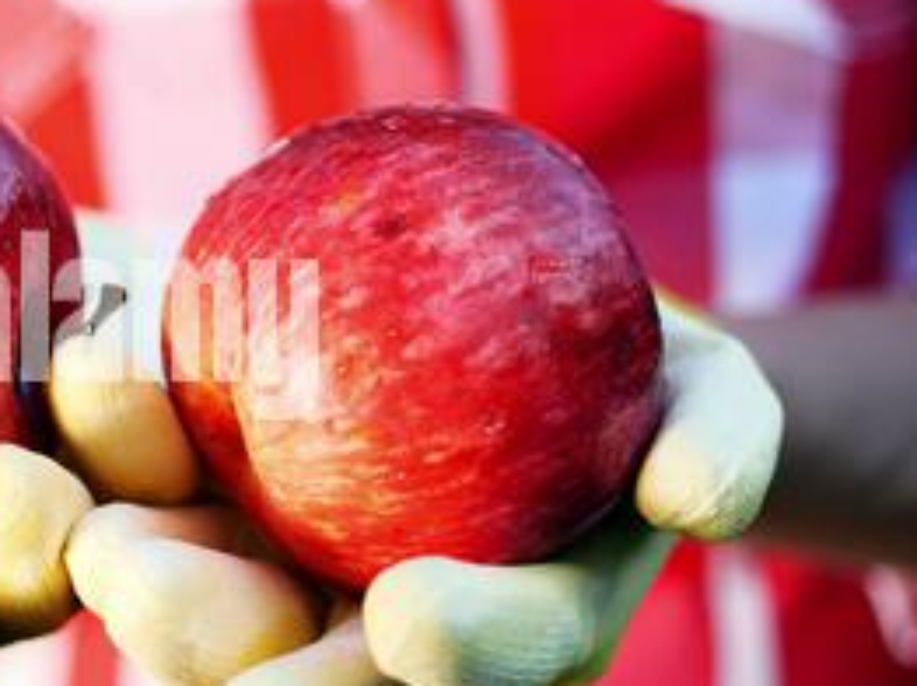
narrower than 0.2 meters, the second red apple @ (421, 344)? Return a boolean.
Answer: true
